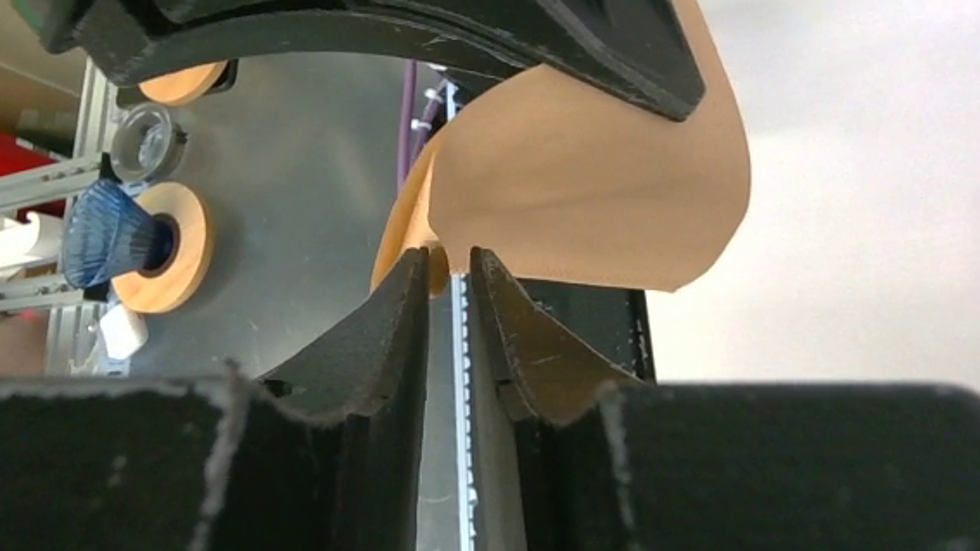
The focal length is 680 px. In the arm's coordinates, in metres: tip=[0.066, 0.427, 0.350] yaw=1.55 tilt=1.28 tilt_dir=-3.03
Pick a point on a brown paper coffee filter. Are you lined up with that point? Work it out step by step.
Brown paper coffee filter: at (590, 189)
Going straight down, the gripper lands at: (448, 259)
Gap right in the image ≈ 0.029 m
Gap up in the image ≈ 0.017 m
Image right, in the arm's axes = (cos(yaw), sin(yaw)) = (cos(1.55), sin(1.55)) = (0.021, 1.000)
Image up, in the arm's axes = (-sin(yaw), cos(yaw)) = (-1.000, 0.021)
Move = gap right × image right + gap up × image up = 0.029 × (0.021, 1.000) + 0.017 × (-1.000, 0.021) = (-0.016, 0.029) m
New position = tip + move = (0.066, 0.427) + (-0.016, 0.029) = (0.050, 0.456) m
Distance to move = √((-0.016)² + 0.029²) = 0.033 m
Lined up (within 0.02 m)? 0.033 ≥ 0.02, so no
